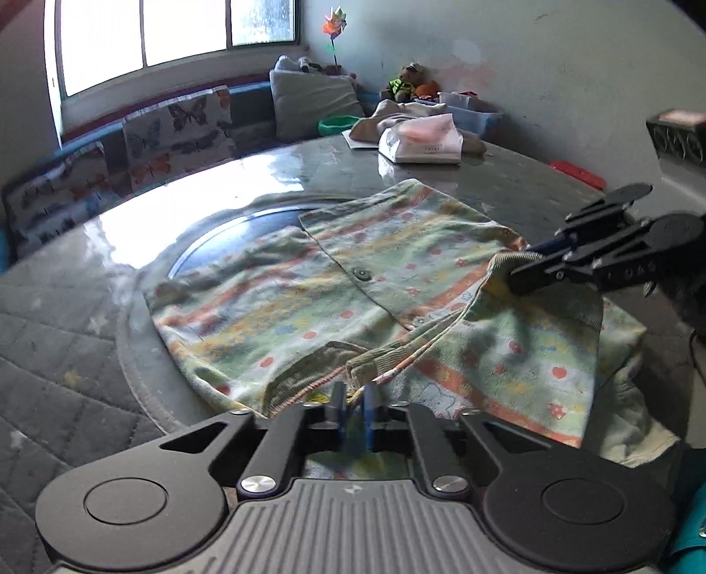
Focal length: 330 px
Query: How far away from the viewer does the pink-and-white tissue pack at column 422, row 141 sit?
Result: Maybe 461 mm.
Query: Of the spot at pixel column 567, row 271 and the dark round disc at column 247, row 225, which one is farther from the camera?
Result: I'd go with the dark round disc at column 247, row 225.
Query: Give the depth of the spot at pixel column 353, row 273 relative to the camera.
Result: 266 mm from the camera.
Query: Please report the distance between the lens and the spot at pixel column 233, row 138.
Result: Maybe 1573 mm.
Query: From the camera, how far is the spot at pixel column 580, row 402?
Result: I'd say 153 mm.
Query: Give the depth of the spot at pixel column 241, row 340 relative to the camera.
Result: 215 mm or so.
Query: Which of the spot at pixel column 387, row 465 or the spot at pixel column 246, row 153 is the shorter distance from the camera?
Result: That would be the spot at pixel column 387, row 465.
